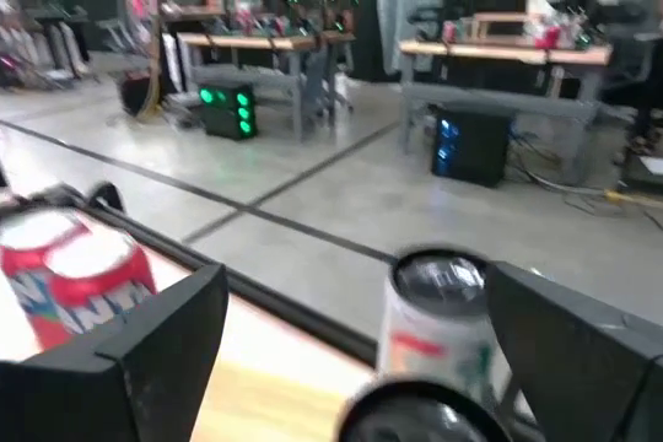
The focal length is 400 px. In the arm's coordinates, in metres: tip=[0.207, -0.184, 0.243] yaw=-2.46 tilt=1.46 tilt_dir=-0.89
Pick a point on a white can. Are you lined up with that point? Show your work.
White can: at (437, 339)
Where the gripper would land if lowered vertically: (355, 421)
Offset right in the picture: about 0.040 m
Offset up in the picture: about 0.044 m
Picture right, in the arm's axes = (cos(yaw), sin(yaw)) = (cos(-2.46), sin(-2.46)) = (-0.777, -0.630)
Picture up, in the arm's axes = (-sin(yaw), cos(yaw)) = (0.630, -0.777)
Move = offset right * picture right + offset up * picture up = 0.040 * (-0.777, -0.630) + 0.044 * (0.630, -0.777) = (-0.003, -0.059) m
Goal = tip + move = (0.207, -0.184) + (-0.003, -0.059) = (0.204, -0.243) m
Distance to move = sqrt((-0.003)^2 + (-0.059)^2) = 0.059 m
Lined up (within 0.02 m)? 0.059 >= 0.02, so no
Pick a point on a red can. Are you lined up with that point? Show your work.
Red can: at (102, 283)
Where the gripper would land if lowered vertically: (355, 421)
Offset right in the picture: about -0.155 m
Offset up in the picture: about 0.128 m
Picture right, in the arm's axes = (cos(yaw), sin(yaw)) = (cos(-2.46), sin(-2.46)) = (-0.777, -0.630)
Picture up, in the arm's axes = (-sin(yaw), cos(yaw)) = (0.630, -0.777)
Move = offset right * picture right + offset up * picture up = -0.155 * (-0.777, -0.630) + 0.128 * (0.630, -0.777) = (0.201, -0.002) m
Goal = tip + move = (0.207, -0.184) + (0.201, -0.002) = (0.408, -0.186) m
Distance to move = sqrt(0.201^2 + (-0.002)^2) = 0.201 m
Lined up (within 0.02 m)? 0.201 >= 0.02, so no
